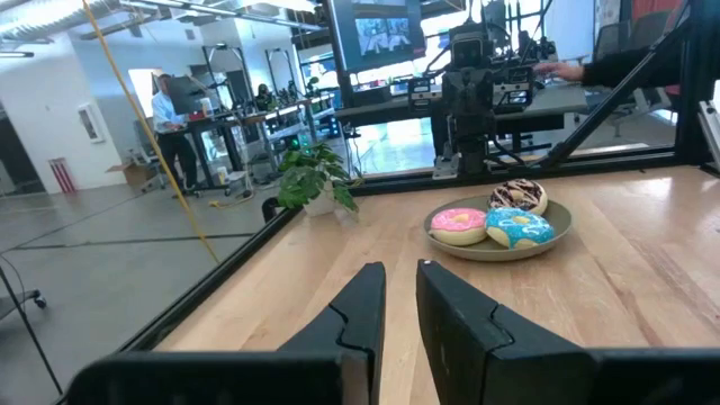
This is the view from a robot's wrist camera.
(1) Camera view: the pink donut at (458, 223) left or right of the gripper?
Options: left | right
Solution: right
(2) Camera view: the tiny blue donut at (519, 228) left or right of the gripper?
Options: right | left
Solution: right
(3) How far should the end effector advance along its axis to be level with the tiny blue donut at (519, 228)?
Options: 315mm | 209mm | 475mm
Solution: 315mm
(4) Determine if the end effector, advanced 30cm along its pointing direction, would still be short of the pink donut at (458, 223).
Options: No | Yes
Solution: Yes
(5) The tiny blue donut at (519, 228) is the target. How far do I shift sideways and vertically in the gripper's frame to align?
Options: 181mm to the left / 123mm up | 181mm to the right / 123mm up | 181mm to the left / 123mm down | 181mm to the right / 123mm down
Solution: 181mm to the right / 123mm down
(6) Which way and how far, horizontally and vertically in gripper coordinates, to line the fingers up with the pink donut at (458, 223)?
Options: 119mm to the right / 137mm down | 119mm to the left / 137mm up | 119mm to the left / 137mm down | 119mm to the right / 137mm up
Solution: 119mm to the right / 137mm down
